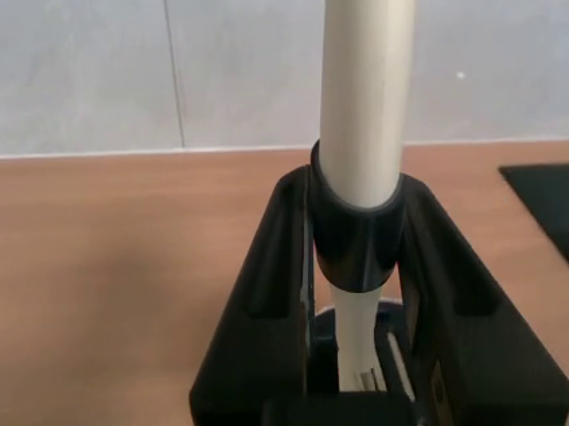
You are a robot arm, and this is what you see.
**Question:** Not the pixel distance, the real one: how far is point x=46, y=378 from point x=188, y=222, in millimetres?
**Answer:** 213 mm.

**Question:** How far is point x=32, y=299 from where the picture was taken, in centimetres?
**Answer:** 44.8 cm.

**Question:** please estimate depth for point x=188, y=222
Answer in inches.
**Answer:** 21.1 in.

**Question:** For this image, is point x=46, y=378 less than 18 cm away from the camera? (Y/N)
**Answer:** N.

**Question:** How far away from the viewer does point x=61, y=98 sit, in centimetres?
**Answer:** 57.4 cm.

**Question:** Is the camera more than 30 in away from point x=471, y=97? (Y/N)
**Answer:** N.

